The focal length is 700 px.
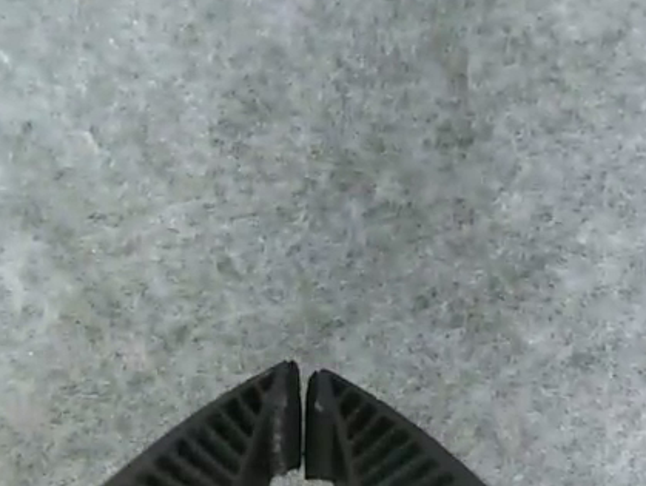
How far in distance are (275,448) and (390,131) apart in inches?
3.49

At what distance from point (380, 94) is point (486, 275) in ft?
0.169

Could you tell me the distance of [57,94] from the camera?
0.173 m

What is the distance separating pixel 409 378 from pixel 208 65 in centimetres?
9.1

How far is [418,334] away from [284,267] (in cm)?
3.7

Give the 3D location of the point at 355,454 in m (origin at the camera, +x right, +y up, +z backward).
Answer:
(0.005, -0.033, -0.108)

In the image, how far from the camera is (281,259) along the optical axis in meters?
0.172

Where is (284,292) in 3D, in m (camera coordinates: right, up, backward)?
(-0.009, -0.012, -0.171)

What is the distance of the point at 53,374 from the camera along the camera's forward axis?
17.0 cm

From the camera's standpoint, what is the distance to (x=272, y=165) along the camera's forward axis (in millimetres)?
173

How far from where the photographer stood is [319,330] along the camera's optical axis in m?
0.171

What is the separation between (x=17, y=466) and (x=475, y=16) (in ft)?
0.512

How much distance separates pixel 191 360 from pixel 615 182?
0.113m

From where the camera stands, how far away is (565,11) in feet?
0.571

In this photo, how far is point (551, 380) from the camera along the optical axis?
16.9cm

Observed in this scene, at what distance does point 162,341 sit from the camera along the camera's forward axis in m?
0.171

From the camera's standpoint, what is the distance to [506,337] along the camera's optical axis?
16.9cm

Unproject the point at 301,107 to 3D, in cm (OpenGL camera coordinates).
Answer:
(-0.5, 3.3, -17.3)
